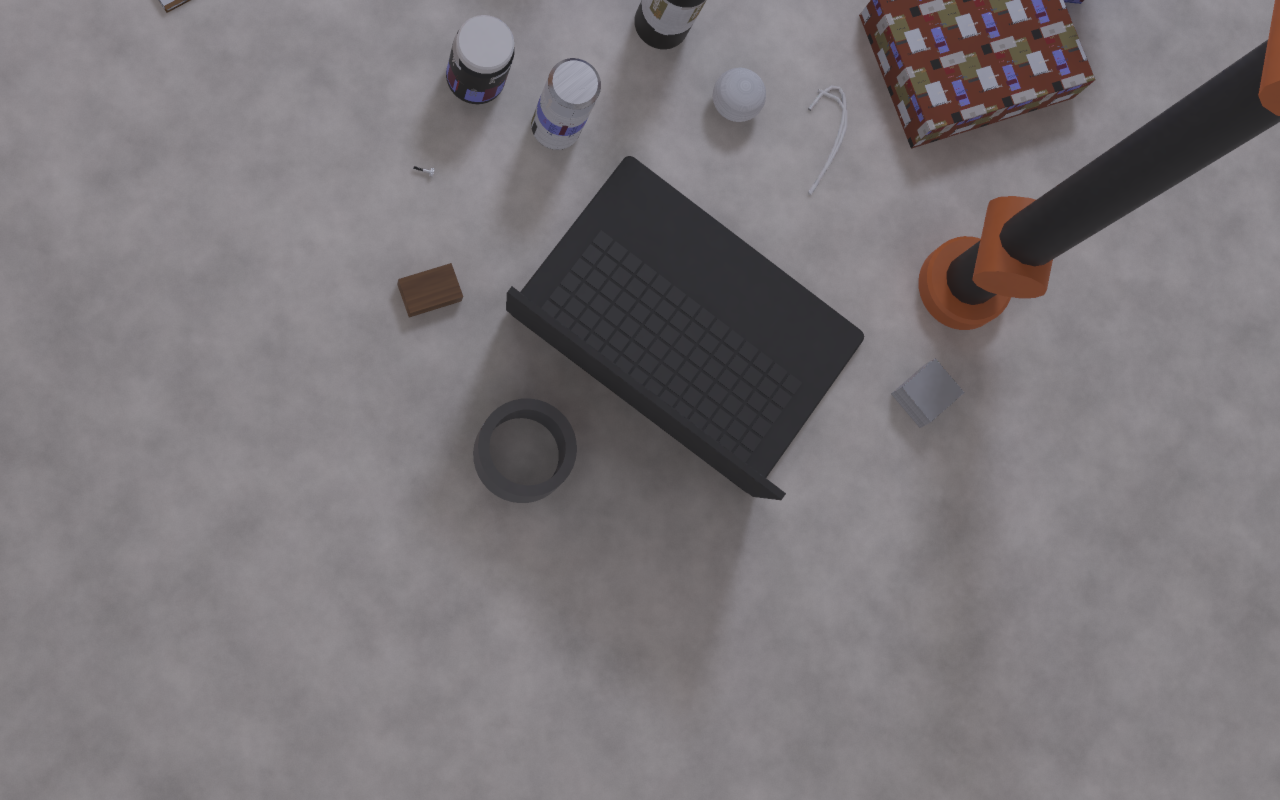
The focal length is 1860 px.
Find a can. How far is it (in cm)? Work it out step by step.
Pixel: (565, 103)
Endpoints: (542, 94), (589, 114)
Size in the image = √((589 - 542)² + (114 - 94)²) = 51 px
Real size ≈ 5.0 cm
Depth = focal length · real size / size in the image = 1860 · 5.0 / 51 = 182.4 cm
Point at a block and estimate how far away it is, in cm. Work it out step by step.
Pixel: (430, 290)
Endpoints: (402, 298), (457, 281)
Size in the image = √((457 - 402)² + (298 - 281)²) = 58 px
Real size ≈ 5.7 cm
Depth = focal length · real size / size in the image = 1860 · 5.7 / 58 = 182.8 cm
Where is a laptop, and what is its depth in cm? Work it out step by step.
Pixel: (687, 325)
Endpoints: (567, 232), (809, 415)
Size in the image = √((809 - 567)² + (415 - 232)²) = 303 px
Real size ≈ 31.6 cm
Depth = focal length · real size / size in the image = 1860 · 31.6 / 303 = 194.0 cm
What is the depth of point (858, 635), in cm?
191.7
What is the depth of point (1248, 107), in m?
1.392
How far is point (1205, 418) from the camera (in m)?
2.037
